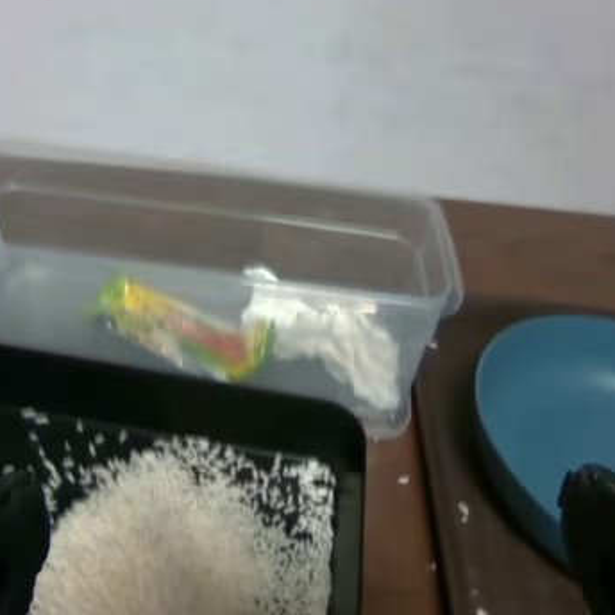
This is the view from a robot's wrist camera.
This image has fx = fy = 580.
| TCP to the blue plate seen at (605, 394) along tool axis | 25.5 centimeters |
| the blue plate seen at (605, 394) lateral offset | right by 20.8 centimeters |
